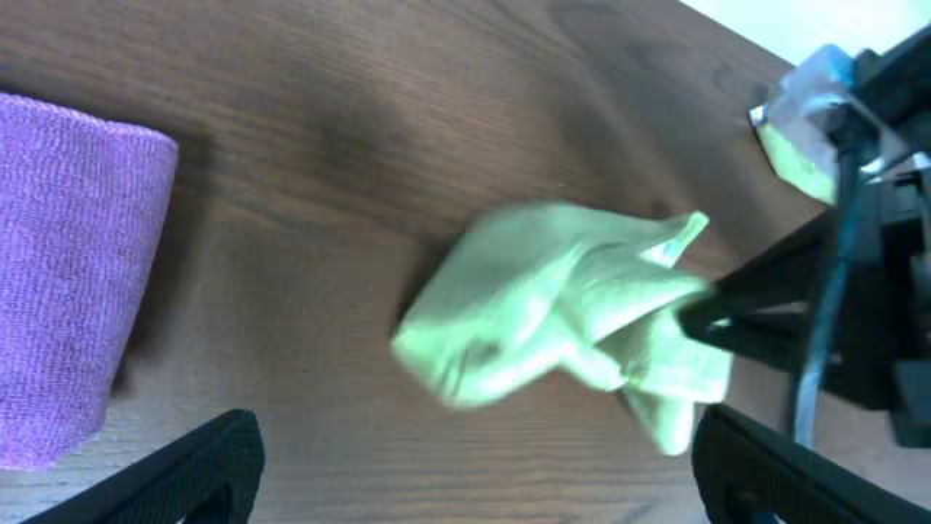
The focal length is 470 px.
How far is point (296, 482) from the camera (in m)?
0.25
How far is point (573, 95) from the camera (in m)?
0.43
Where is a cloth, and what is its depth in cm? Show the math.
Pixel: (85, 166)
Edge pixels: (88, 117), (88, 437)
Size in the image = 437 - 117 = 320 px
Real size ≈ 11.4 cm
Distance = focal length · real size / size in the image = 470 · 11.4 / 320 = 16.7 cm
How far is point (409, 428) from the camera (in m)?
0.29
